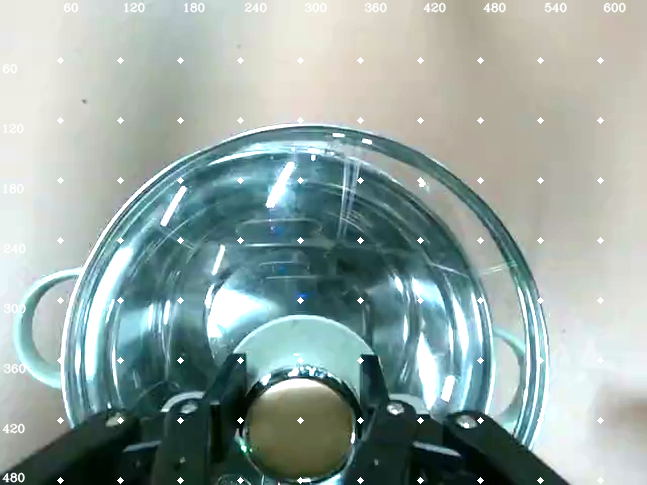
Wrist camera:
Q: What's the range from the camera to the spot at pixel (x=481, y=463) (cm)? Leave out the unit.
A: 8.9
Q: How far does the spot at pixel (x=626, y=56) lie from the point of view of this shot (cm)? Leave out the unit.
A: 37.0
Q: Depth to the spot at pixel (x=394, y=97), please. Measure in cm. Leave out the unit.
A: 35.2
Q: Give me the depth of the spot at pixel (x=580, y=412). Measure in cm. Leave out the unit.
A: 37.3
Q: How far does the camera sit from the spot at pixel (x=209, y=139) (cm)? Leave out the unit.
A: 33.8
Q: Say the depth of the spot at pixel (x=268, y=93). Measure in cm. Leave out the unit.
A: 34.2
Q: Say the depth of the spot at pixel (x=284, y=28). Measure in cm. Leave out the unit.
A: 34.2
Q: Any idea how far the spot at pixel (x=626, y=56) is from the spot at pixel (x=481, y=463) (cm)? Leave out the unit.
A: 44.2
